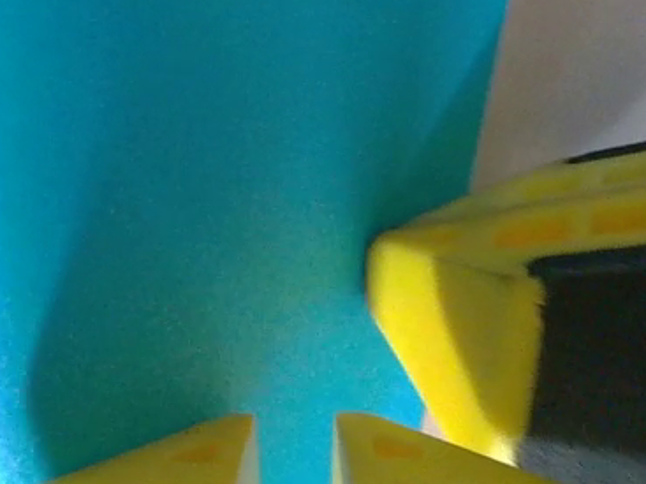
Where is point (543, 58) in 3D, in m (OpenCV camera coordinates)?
(0.038, -0.032, 0.119)

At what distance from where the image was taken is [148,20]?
75 millimetres

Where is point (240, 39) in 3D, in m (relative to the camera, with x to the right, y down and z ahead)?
(-0.010, -0.025, 0.083)

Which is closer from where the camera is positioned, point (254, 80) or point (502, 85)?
point (254, 80)

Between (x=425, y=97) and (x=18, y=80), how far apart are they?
6.1cm

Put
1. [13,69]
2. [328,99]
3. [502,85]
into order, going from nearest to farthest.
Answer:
[13,69] → [328,99] → [502,85]

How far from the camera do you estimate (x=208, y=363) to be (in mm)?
103

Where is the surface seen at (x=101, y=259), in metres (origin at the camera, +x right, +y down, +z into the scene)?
(-0.027, 0.002, 0.084)

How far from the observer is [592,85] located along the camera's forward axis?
13.0cm

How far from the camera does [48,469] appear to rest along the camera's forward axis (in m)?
0.093

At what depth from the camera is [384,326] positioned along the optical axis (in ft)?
0.379

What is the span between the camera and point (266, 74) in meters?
0.087

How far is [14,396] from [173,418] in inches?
0.98

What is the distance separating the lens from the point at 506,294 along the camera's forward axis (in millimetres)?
86

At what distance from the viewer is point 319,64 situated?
91 millimetres

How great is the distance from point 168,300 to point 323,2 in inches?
1.75

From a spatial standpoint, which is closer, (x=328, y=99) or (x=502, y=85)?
(x=328, y=99)

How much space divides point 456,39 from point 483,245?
0.106 feet

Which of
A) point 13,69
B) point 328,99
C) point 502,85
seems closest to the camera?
point 13,69

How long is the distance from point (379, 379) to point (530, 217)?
0.047 m

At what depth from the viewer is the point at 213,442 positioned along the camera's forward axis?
0.082 m
